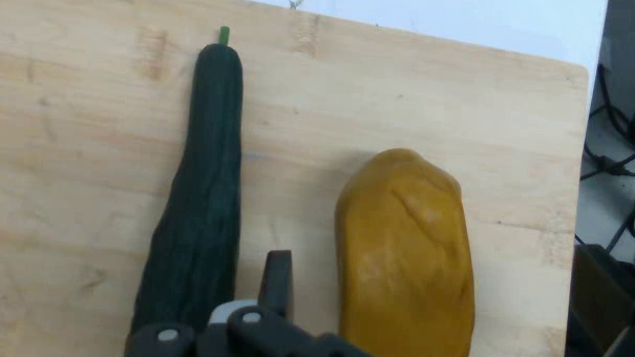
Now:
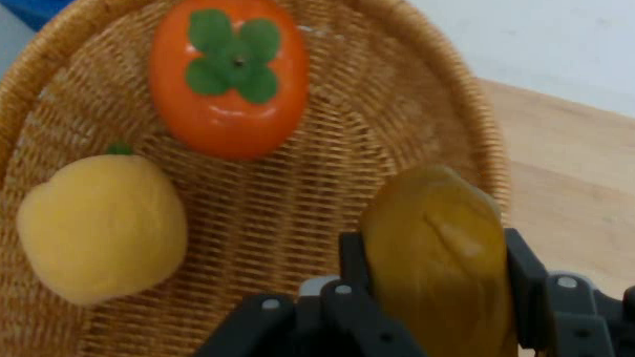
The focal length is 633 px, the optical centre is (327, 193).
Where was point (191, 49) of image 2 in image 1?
out of view
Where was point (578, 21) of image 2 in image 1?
out of view
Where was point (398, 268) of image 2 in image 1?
moved
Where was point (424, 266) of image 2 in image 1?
moved
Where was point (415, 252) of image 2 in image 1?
moved
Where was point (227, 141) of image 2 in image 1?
out of view
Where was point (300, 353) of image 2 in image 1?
moved
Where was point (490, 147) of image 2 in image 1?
out of view
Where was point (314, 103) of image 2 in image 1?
out of view
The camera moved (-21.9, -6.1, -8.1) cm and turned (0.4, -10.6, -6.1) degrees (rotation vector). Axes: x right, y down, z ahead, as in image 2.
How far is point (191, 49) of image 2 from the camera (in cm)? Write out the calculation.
In image 1: out of view, so can't triangulate
Depth ≈ 32.1 cm
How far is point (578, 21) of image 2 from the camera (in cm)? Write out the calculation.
In image 1: out of view, so can't triangulate
Depth ≈ 40.9 cm
